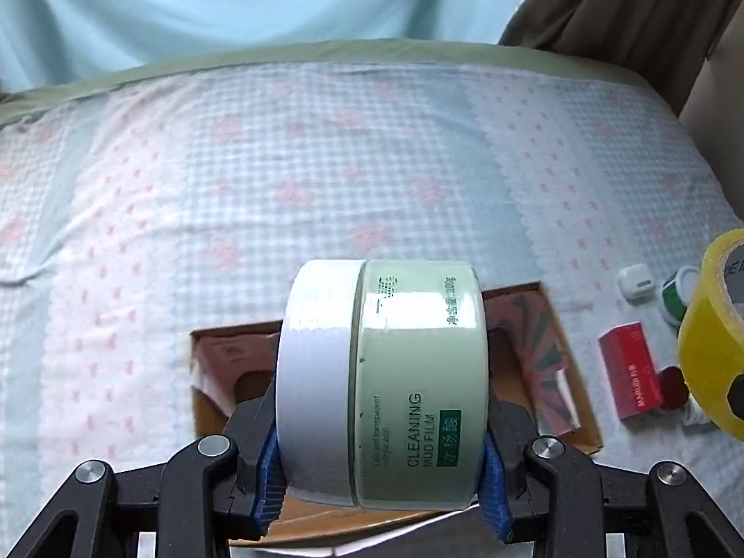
### To tow the red cap seen at x=673, y=388 closer to the centre of the photo, which side of it should the rope be tied to, right or left?
left

### For a person standing opposite the camera and facing it, which side of the pale green jar seen at x=382, y=381 is the white lid seen at x=675, y=294 on from their point of view, left or right?
left

### Which way must the camera pan, right or left, for the open cardboard box seen at x=549, y=381 to arrive at the middle of the frame?
right

### If the open cardboard box seen at x=549, y=381 were pushed sideways toward the image's middle, would it go right or left?
left

### Would a student be correct in claiming the camera is closer to the pale green jar seen at x=382, y=381 than to the white lid seen at x=675, y=294?
yes

### Panning which way, right or left, would be sensible if you want the white lid seen at x=675, y=294 centred in the shot?
right

